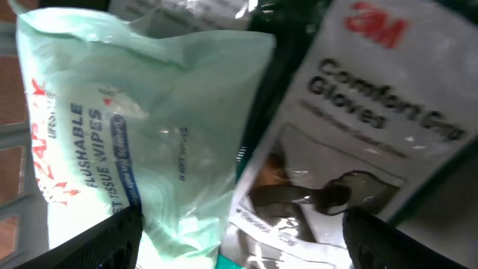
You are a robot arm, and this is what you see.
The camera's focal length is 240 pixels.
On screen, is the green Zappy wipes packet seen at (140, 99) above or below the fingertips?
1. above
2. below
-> 1. above
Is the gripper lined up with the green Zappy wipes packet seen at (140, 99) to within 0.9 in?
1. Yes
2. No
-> 2. No
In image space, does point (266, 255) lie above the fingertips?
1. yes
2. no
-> 2. no
